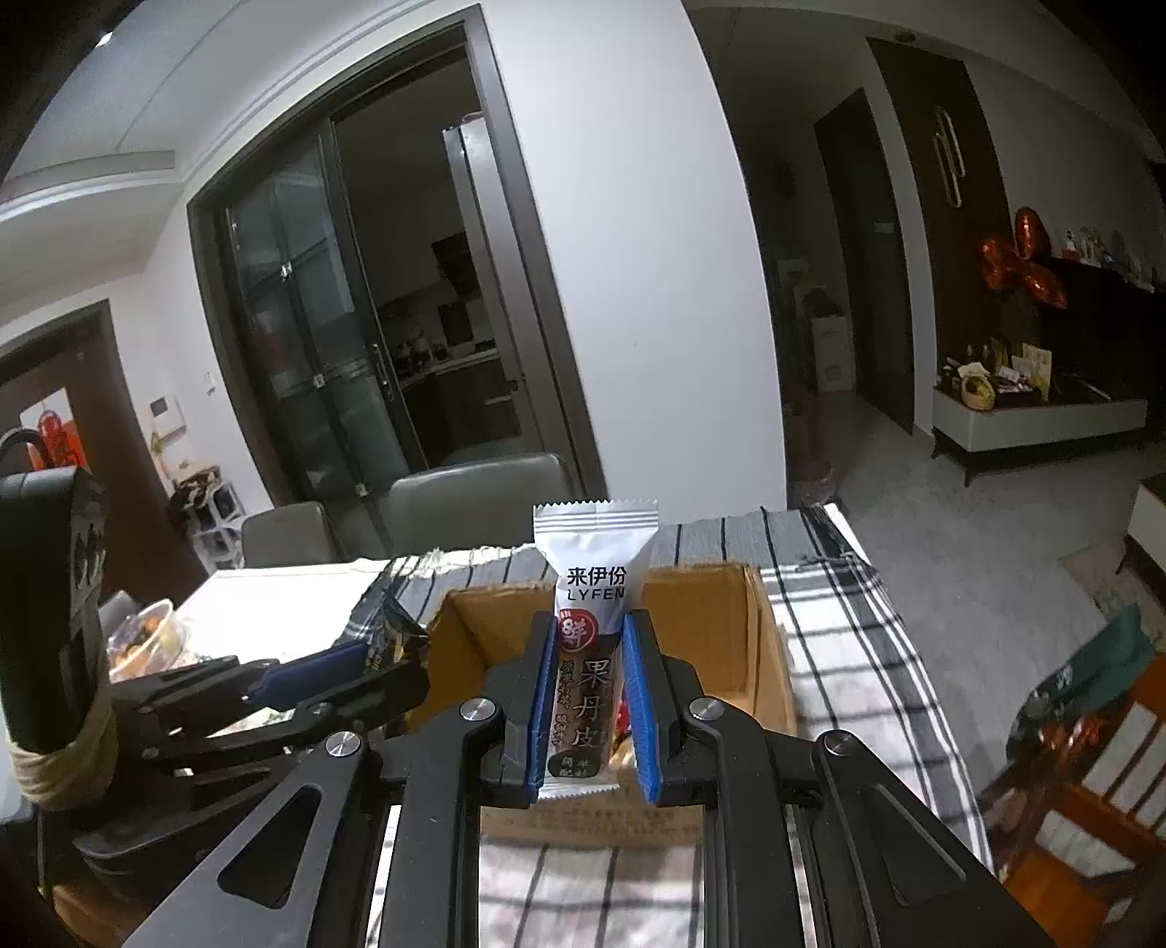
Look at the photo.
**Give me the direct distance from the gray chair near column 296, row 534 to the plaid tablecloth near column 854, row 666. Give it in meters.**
0.998 m

